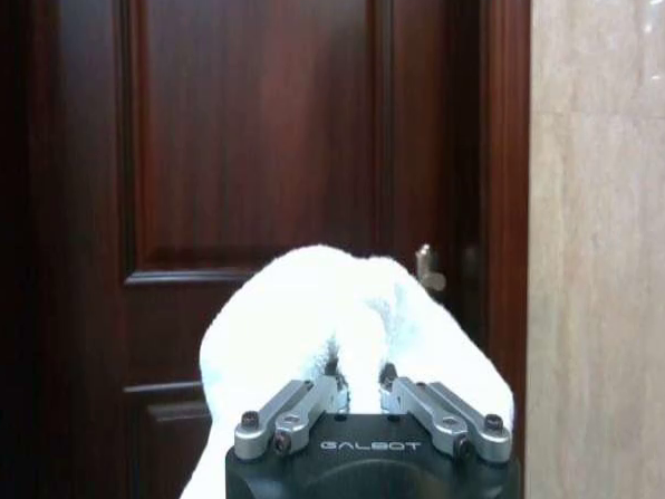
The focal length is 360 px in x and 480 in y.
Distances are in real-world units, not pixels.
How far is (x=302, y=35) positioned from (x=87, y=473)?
0.652 metres

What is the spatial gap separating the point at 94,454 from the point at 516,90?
2.650 feet

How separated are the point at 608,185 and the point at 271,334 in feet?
2.197

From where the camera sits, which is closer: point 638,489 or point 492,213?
point 492,213

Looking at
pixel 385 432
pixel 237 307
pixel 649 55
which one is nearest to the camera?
pixel 385 432

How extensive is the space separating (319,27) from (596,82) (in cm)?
48.4

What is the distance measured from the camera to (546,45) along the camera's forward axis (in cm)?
60.2

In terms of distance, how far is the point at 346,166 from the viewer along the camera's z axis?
0.653 m

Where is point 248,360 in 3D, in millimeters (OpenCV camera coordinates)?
(-53, 52, 233)

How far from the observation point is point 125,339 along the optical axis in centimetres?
60.1

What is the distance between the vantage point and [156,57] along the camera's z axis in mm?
597

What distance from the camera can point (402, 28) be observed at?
66.0cm

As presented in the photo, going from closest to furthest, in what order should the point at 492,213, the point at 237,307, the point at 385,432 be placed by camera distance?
the point at 385,432
the point at 237,307
the point at 492,213

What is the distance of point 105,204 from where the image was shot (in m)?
0.589

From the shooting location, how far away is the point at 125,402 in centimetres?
60.4

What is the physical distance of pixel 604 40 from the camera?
24.41 inches

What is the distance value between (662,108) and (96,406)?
1.049 metres

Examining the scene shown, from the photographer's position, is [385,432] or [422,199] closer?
[385,432]

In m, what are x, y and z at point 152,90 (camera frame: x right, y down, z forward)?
(-0.291, -0.192, 0.598)

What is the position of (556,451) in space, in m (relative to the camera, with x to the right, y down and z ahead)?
(0.390, 0.264, 0.622)

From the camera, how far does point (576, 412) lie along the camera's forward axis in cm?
62.7

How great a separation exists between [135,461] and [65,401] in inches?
5.13

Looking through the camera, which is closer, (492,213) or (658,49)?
(492,213)
